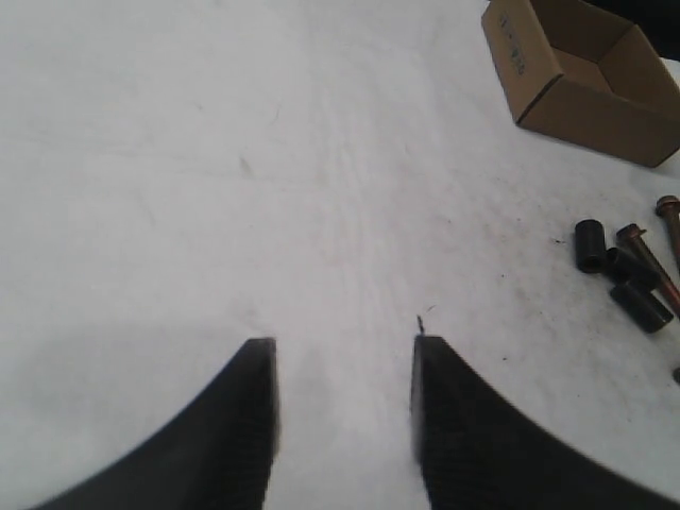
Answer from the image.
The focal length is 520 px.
Query: Is point (618,69) farther from the camera than point (3,47), or is it the other way around?
Result: Point (618,69) is further.
Query: I want to know how far point (308,461) is from the camera.
Result: Estimated at 20.0 centimetres.
Query: Please report the distance between the lens and point (565,188).
Result: Maybe 37.8 centimetres.
Query: Determine whether point (652,301) is located at a distance greater than 65 centimetres from the camera.
Result: No
Query: How far off is point (528,171) from whoever took this picture?
Result: Approximately 37.3 centimetres.
Query: Find the depth of point (38,344).
Result: I'd estimate 18.9 centimetres.
Query: How far are point (308,461) and point (38,344) from each other?
Result: Just about 10.7 centimetres.
